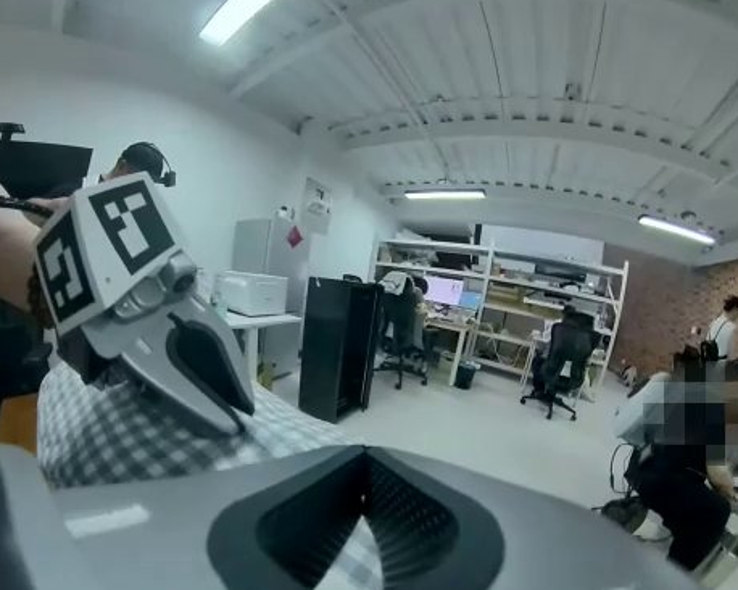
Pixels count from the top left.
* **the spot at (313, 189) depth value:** 105.1 inches
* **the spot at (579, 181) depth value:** 96.1 inches
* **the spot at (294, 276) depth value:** 85.3 inches
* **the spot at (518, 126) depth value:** 76.5 inches
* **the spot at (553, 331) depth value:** 79.2 inches
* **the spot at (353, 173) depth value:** 129.4 inches
